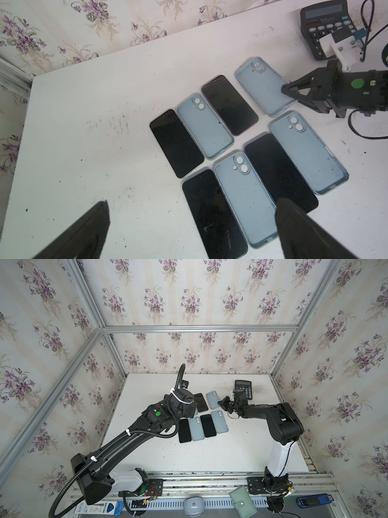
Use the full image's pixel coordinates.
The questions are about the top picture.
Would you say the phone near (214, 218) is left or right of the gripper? right
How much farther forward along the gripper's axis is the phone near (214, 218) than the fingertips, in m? 0.143 m
